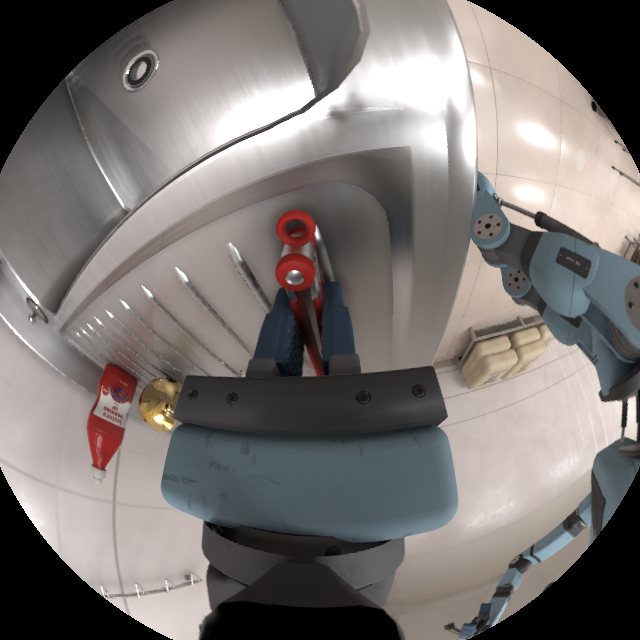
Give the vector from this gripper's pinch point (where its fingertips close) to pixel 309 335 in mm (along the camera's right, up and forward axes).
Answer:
(-2, -17, -5)

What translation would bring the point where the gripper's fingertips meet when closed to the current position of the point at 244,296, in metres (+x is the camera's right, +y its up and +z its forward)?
(-0.046, 0.008, 0.002)

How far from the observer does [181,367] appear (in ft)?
0.74

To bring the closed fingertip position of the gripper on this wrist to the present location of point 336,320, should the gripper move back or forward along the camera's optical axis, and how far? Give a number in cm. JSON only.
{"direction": "back", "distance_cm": 3.8}

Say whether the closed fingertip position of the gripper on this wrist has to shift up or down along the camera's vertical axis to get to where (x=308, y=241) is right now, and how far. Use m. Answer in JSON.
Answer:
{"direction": "up", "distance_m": 0.024}

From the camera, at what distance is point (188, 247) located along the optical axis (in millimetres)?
101

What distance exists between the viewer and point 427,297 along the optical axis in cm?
12.4

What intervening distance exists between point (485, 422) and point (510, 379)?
0.63 metres

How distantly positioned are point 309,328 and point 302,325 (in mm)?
15

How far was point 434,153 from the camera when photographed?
58 mm

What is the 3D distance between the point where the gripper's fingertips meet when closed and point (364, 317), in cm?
4.1

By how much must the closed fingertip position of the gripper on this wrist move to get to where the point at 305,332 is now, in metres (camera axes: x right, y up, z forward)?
(-0.004, -0.014, -0.013)

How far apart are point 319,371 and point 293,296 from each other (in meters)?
0.08

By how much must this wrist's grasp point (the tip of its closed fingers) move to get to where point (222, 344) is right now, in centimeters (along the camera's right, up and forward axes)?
(-8.5, -3.0, 4.8)

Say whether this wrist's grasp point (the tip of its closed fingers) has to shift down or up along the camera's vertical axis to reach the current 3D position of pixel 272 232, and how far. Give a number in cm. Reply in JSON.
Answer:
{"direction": "up", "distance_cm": 3.6}

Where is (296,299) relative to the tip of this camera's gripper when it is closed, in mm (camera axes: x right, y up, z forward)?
(-7, 2, -32)

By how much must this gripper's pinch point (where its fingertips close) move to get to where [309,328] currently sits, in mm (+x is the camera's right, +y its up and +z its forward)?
(-2, -12, -4)

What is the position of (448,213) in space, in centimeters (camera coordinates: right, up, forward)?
(6.1, 5.1, 7.9)

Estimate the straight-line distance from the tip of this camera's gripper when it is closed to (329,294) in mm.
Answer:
26

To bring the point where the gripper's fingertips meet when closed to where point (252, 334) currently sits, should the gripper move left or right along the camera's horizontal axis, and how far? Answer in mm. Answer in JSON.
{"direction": "left", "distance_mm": 51}
